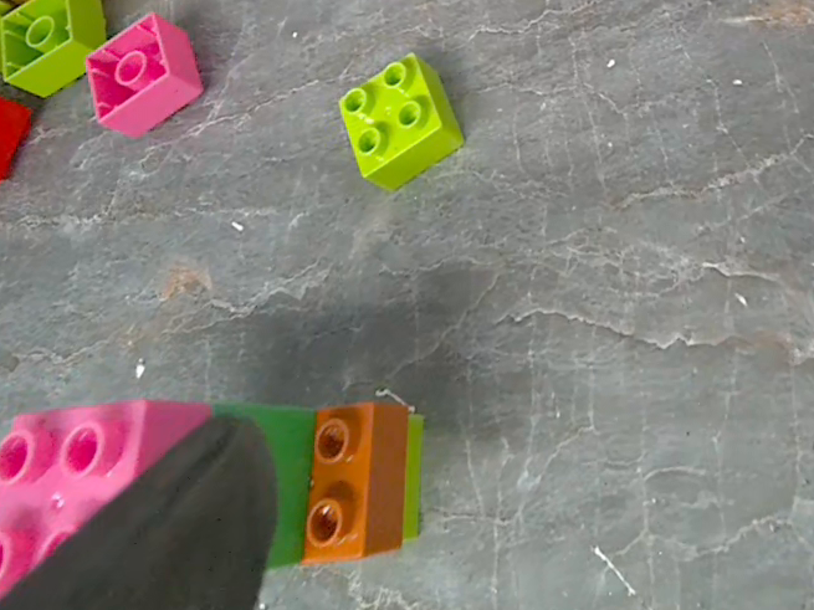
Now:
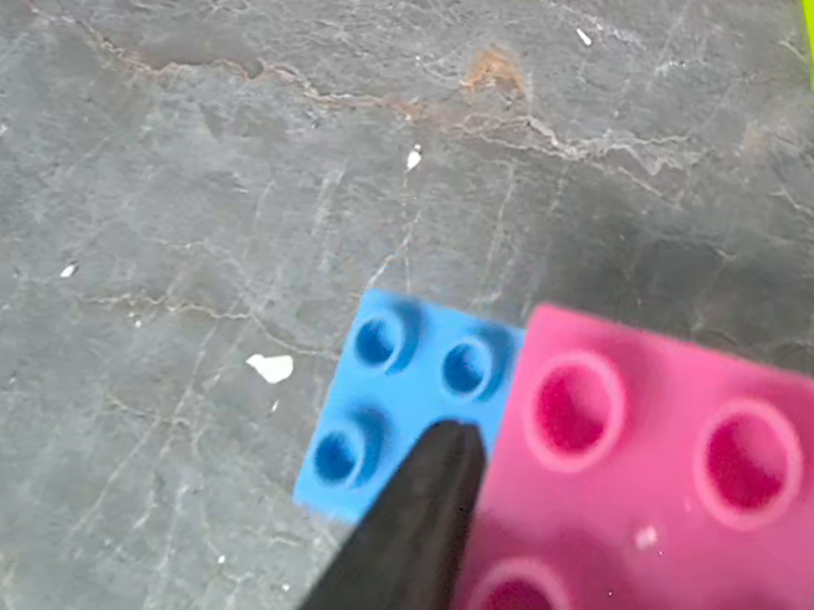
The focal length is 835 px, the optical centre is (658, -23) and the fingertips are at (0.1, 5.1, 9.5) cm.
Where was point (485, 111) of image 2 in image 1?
[181, 311]
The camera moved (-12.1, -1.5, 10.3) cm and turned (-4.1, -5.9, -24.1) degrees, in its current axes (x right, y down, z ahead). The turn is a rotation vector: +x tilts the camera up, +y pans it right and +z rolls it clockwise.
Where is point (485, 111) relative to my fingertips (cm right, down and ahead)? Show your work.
Match in image 1: (181, 311)
Lens distortion: small
Without the rotation = (181, 311) rotated by (4.1, 5.9, 24.1) degrees = (220, 40)
Shift in x = 220 − 485 = -265 px
Pixels from centre = 220 − 658 = -438 px
Depth = (focal length × move right − pixels from centre × move ahead) / shift = (835 × (-12.1) − (-438) × 10.3) / (-265) = (-10103.5 − (-4511.4)) / (-265) = -5592.1 / (-265) = 21.1 cm
Right of the camera ≈ -4.4 cm
Down from the camera ≈ 3.2 cm
Offset = (right, down, depth) − fingertips = (-4.4, 3.2, 21.1) − (0.1, 5.1, 9.5) = (-4.5, -1.9, 11.6) cm
Between the fingers? no
